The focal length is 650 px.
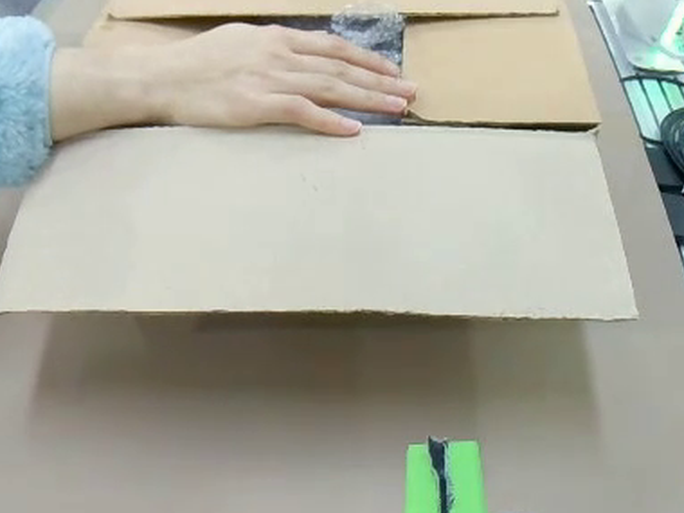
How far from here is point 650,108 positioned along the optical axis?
2.531ft

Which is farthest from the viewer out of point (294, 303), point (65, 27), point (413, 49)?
point (65, 27)

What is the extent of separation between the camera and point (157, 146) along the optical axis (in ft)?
1.207

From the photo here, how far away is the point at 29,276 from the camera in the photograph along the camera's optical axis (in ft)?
1.059

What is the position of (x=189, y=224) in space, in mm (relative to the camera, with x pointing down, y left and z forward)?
(-17, 80, 336)

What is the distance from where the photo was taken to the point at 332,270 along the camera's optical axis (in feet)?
1.036

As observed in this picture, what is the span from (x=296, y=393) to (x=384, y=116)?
0.176 meters

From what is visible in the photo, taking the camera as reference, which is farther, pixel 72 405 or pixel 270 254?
pixel 72 405

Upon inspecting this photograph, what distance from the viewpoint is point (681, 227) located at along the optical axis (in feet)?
2.057

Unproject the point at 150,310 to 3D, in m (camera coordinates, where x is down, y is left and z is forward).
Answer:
(0.025, 0.094, 0.309)

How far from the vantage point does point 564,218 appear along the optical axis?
32.9cm

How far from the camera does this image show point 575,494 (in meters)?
0.339

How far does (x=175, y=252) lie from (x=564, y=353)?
0.244m

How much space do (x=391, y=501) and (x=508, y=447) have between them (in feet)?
0.248

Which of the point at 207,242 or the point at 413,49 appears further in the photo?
the point at 413,49

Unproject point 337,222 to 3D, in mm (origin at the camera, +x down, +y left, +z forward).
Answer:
(-17, 2, 333)

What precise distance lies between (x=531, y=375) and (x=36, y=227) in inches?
12.05

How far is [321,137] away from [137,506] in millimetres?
235

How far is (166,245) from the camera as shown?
32.9cm

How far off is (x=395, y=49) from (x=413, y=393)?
225mm

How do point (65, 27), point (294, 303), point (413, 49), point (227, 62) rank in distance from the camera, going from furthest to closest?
point (65, 27), point (413, 49), point (227, 62), point (294, 303)

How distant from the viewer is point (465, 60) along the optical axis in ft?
1.364
